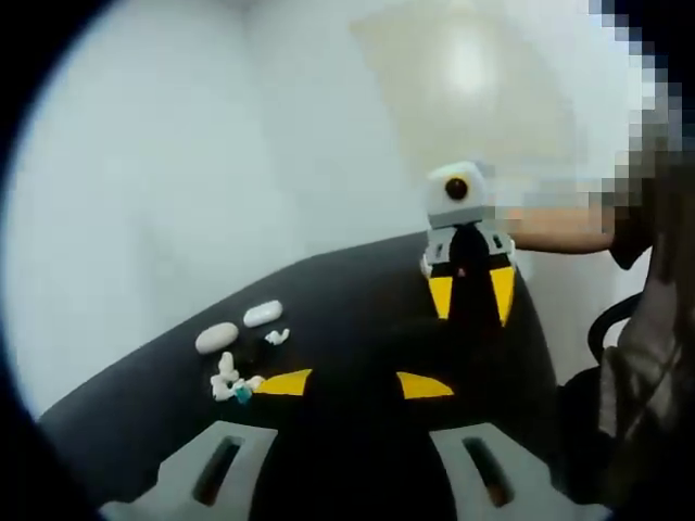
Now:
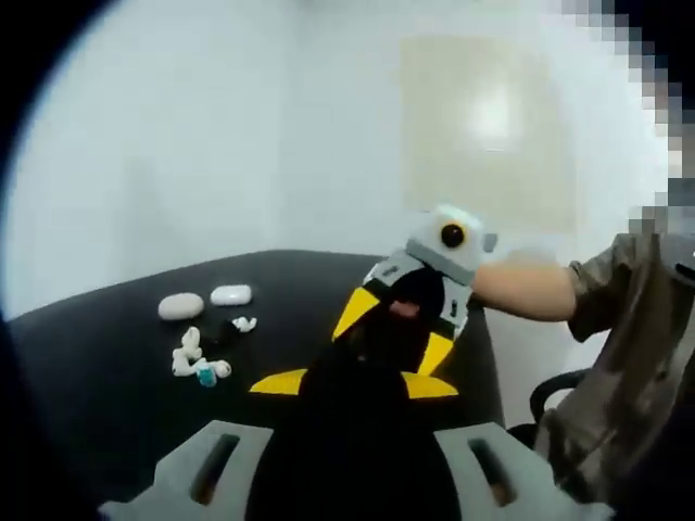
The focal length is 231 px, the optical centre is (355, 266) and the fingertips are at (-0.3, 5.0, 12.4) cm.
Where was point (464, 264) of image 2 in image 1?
[476, 203]
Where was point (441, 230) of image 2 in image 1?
[445, 188]
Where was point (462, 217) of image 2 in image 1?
[459, 168]
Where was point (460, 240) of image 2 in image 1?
[465, 189]
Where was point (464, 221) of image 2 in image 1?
[461, 171]
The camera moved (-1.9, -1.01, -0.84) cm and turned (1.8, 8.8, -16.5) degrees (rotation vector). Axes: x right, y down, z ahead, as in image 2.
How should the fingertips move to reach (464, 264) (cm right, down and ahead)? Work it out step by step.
Match in image 1: (476, 203)
Lens distortion: too large to triangulate
Depth ≈ 20.7 cm
Right of the camera ≈ 10.6 cm
Down from the camera ≈ -0.2 cm
From the fingertips = (right, down, depth) - fingertips = (10.6, -0.2, 20.7) - (-0.3, 5.0, 12.4) = (10.9, -5.2, 8.3) cm
Would the fingertips close on that exact spot? no
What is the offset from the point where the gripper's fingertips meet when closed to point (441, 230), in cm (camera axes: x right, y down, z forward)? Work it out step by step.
Match in image 1: (445, 188)
Lens distortion: too large to triangulate
Depth ≈ 20.6 cm
Right of the camera ≈ 8.2 cm
Down from the camera ≈ -3.4 cm
From the fingertips = (right, down, depth) - fingertips = (8.2, -3.4, 20.6) - (-0.3, 5.0, 12.4) = (8.5, -8.4, 8.2) cm
Would the fingertips close on that exact spot? no
